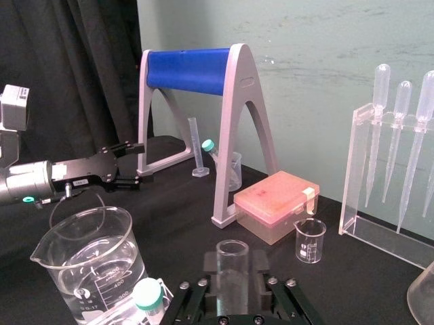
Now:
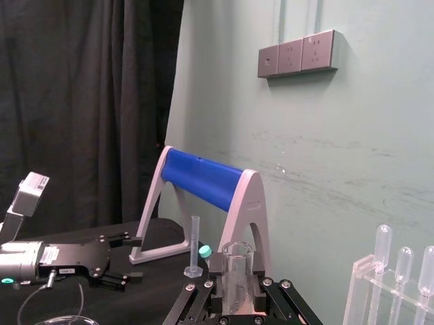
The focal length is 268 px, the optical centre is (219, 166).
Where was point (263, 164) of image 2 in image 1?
hidden
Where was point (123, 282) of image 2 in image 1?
[136, 182]
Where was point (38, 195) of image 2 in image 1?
[24, 107]
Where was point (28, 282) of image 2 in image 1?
[49, 200]
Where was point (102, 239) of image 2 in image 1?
[105, 150]
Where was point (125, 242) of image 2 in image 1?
[128, 150]
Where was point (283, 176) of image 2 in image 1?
[273, 67]
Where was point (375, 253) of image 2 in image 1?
[374, 96]
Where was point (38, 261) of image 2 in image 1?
[50, 177]
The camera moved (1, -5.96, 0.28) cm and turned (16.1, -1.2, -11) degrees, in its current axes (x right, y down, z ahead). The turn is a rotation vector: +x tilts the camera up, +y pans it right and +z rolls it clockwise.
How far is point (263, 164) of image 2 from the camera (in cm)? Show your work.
In image 1: hidden, so can't triangulate
Depth ≈ 91.1 cm
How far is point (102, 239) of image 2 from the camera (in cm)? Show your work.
In image 1: (105, 150)
Lens distortion: small
Without the rotation = (105, 150) rotated by (-16.1, 1.2, 11) degrees = (108, 204)
Disparity in y = 204 − 239 = -35 px
Pixels from centre = 204 − 166 = 38 px
Depth = (focal length × move down − pixels from centre × move ahead) / disparity = (268 × (-5.96) − 38 × 0.28) / (-35) = (-1597.28 − 10.64) / (-35) = -1607.92 / (-35) = 45.9 cm
